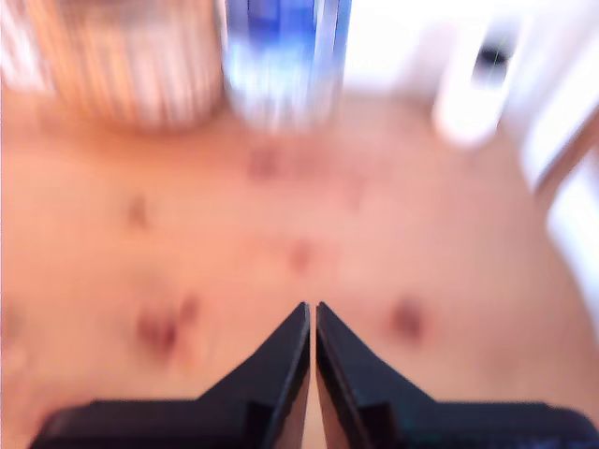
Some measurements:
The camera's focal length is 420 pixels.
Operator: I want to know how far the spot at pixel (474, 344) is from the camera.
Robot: around 34.0cm
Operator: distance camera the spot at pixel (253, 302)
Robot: around 35.7cm
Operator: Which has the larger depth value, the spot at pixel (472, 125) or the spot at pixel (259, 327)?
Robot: the spot at pixel (472, 125)
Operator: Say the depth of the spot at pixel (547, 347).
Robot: around 34.2cm
